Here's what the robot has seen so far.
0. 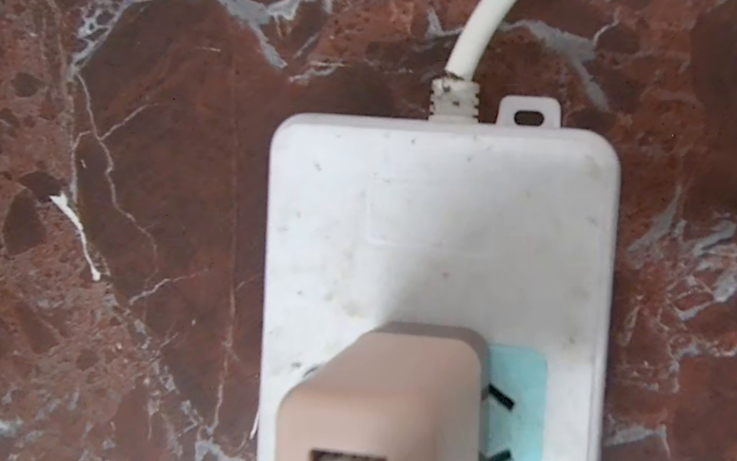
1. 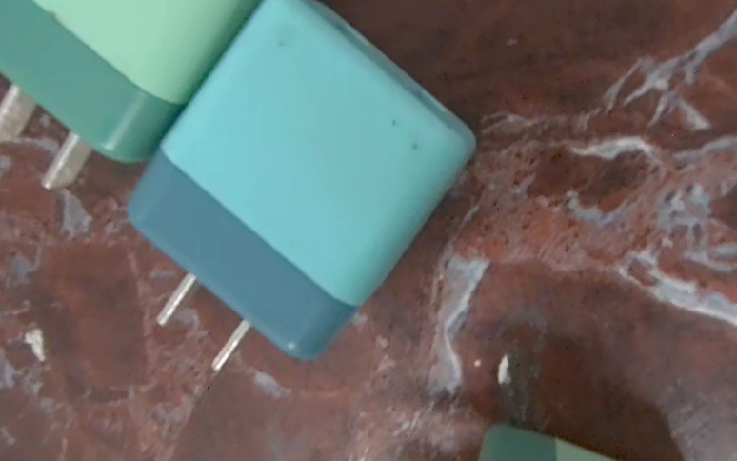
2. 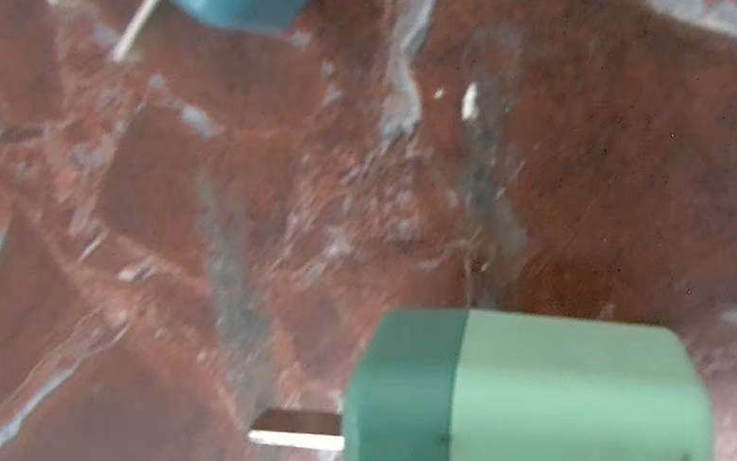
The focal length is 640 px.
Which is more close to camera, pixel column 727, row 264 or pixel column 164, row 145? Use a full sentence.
Out of pixel column 727, row 264 and pixel column 164, row 145, closest to the camera is pixel column 727, row 264.
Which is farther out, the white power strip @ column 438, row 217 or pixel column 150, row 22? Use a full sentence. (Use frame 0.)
For the white power strip @ column 438, row 217 versus pixel column 150, row 22, the deeper object is pixel column 150, row 22.
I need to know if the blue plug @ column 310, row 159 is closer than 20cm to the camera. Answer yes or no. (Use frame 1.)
Yes
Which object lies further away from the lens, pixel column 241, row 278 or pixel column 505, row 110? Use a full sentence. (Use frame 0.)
Between pixel column 505, row 110 and pixel column 241, row 278, the one that lies farther from the camera is pixel column 241, row 278.
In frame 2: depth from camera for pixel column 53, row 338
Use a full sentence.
The camera's distance to pixel column 53, row 338 comes out to 15.0cm.
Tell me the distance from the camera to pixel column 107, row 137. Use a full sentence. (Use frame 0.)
From where the picture was taken, pixel column 107, row 137 is about 20.6cm away.
